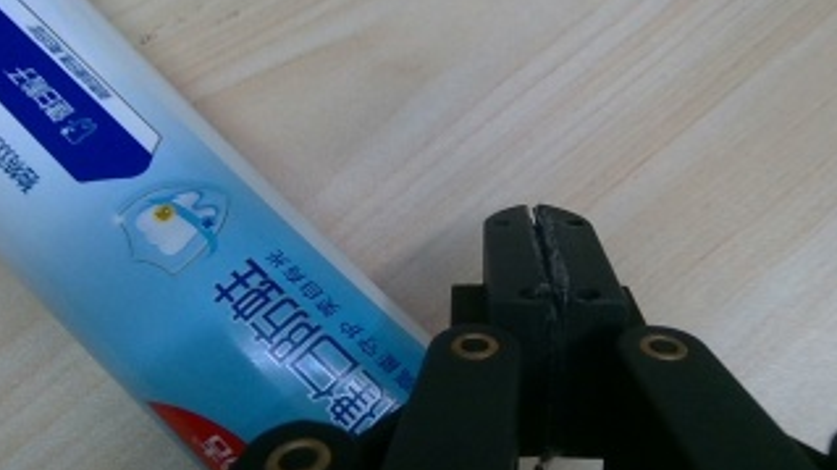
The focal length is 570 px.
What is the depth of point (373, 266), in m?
0.121
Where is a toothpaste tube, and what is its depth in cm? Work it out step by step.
Location: (240, 329)
Edge pixels: (28, 286), (198, 118)
Apparent size = sqrt((198 - 28)^2 + (286 - 118)^2) = 239 px
Physical size: about 4.1 cm
Depth = focal length * physical size / apparent size = 570 * 4.1 / 239 = 9.8 cm
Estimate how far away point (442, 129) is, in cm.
13.3
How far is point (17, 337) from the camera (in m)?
0.111
